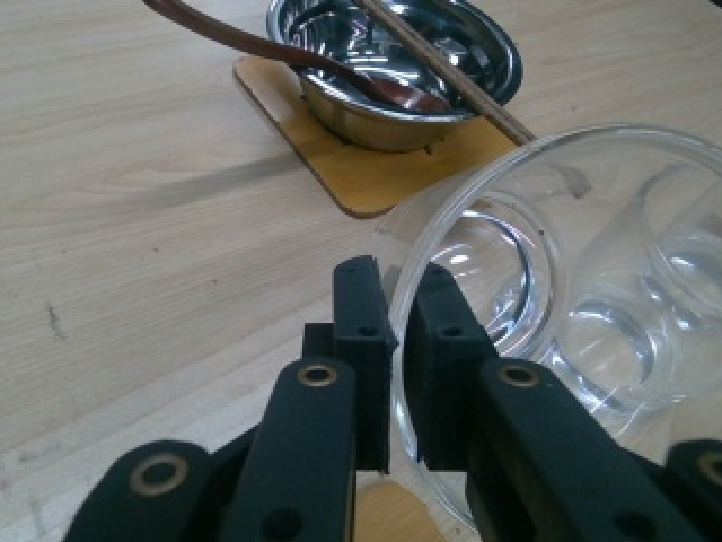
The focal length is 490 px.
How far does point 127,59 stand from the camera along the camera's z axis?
0.279 metres

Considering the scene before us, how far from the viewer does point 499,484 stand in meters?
0.072

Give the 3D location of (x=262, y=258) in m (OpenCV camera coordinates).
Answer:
(-0.045, -0.006, 0.220)

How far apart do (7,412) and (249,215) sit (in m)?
0.124

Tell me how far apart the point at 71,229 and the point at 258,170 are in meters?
0.092

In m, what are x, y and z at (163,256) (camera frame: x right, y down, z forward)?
(-0.087, -0.006, 0.210)

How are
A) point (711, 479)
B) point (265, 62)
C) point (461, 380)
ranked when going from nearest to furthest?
point (711, 479)
point (461, 380)
point (265, 62)

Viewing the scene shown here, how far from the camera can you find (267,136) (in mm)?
265

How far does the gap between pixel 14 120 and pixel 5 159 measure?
0.090ft

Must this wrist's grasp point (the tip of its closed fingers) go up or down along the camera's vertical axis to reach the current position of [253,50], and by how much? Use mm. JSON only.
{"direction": "up", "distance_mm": 98}

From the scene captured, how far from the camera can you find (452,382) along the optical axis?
0.081 metres

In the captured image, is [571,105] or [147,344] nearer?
[147,344]

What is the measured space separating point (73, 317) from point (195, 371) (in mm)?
53

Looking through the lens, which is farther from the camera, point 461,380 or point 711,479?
point 461,380

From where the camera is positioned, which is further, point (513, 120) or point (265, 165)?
point (265, 165)

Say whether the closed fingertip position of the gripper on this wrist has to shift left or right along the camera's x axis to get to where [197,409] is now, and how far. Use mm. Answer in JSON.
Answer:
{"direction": "left", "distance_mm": 65}

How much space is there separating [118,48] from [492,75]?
0.717 feet

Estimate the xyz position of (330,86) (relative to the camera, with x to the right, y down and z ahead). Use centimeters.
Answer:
(-1.4, -8.3, 21.8)

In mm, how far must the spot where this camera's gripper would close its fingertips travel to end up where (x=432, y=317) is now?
27

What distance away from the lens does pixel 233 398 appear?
0.182 meters

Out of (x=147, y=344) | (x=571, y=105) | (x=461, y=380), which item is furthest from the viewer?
(x=571, y=105)

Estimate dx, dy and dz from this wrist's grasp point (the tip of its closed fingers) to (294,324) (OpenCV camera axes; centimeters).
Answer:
(-3.3, 1.6, 9.2)

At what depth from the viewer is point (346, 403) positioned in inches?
2.65

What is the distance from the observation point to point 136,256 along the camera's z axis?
0.679 ft

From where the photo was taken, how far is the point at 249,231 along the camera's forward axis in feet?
0.743

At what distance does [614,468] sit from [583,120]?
1.077ft

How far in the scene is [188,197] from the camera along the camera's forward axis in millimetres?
230
